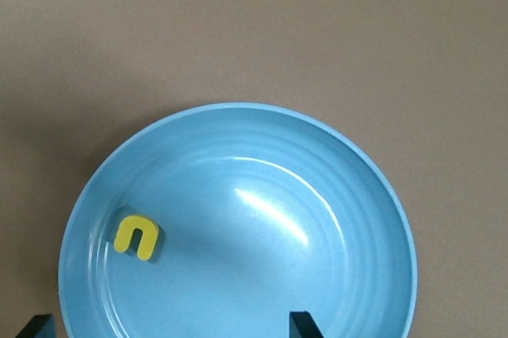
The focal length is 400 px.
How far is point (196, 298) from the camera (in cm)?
23.5
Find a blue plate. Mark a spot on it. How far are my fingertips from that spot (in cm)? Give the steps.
Where the fingertips would meet: pixel (173, 318), depth: about 16.4 cm
Blue plate: pixel (351, 264), depth: about 23.1 cm
Forward = object depth - fingertip depth = 23.1 - 16.4 = 6.7 cm
Right of the fingertips: about 10.0 cm
Down from the fingertips: about -0.6 cm
Total distance = sqrt(forward^2 + right^2 + down^2) = sqrt(6.7^2 + 10.0^2 + (-0.6)^2) = 12.1 cm
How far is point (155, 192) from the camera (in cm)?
23.1
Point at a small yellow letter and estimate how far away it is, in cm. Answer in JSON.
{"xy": [146, 225], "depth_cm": 22.8}
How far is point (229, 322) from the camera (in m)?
0.235
